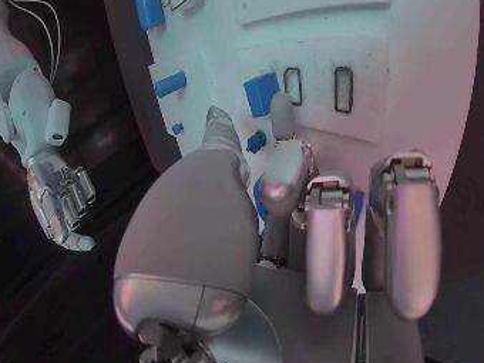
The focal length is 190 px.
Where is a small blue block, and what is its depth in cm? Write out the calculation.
Position in the image: (259, 90)
Endpoints: (247, 99), (276, 91)
Apparent size = √((276 - 247)² + (99 - 91)²) = 30 px
Physical size ≈ 2.3 cm
Distance from the camera = focal length · physical size / apparent size = 190 · 2.3 / 30 = 14.6 cm
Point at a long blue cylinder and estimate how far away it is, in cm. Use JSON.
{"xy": [177, 81], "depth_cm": 22.0}
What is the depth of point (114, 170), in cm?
105.8
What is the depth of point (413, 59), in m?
0.08
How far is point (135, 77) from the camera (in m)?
0.42
